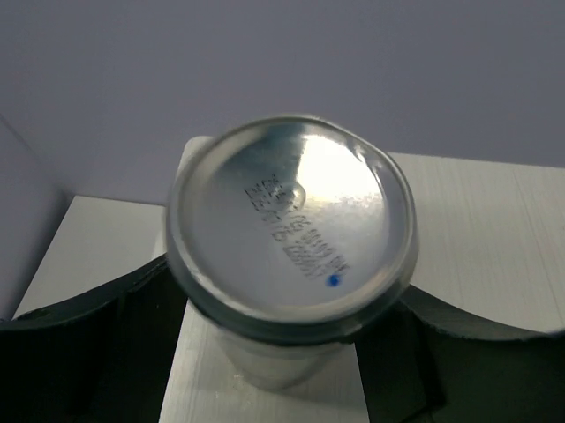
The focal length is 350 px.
Does pixel (x=347, y=322) fall at a range of less than 120 mm from the camera?
yep

Does pixel (x=345, y=276) fall at a range of less than 60 mm from the camera?
nope

Does pixel (x=173, y=400) fall at a range of less than 360 mm from the camera?
yep

Does pixel (x=218, y=309) fall at a range of less than 40 mm from the camera?
nope

